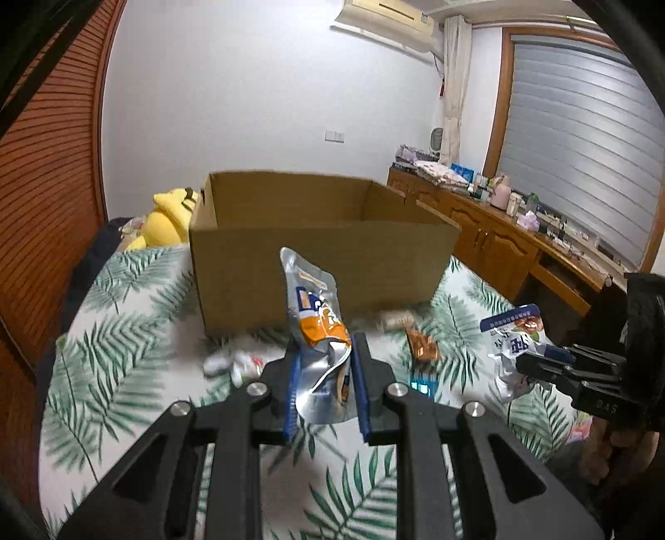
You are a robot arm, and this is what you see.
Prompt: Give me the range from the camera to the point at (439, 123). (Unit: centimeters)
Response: Roughly 201.1 cm from the viewpoint.

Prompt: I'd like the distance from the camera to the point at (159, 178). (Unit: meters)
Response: Roughly 1.558 m.

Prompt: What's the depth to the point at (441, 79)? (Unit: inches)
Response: Approximately 71.3 in.

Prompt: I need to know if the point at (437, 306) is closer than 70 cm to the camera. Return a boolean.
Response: true

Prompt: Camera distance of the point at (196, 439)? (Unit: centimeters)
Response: I'd say 6.1 cm.

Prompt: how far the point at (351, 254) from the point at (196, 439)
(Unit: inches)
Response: That's roughly 8.2 in.

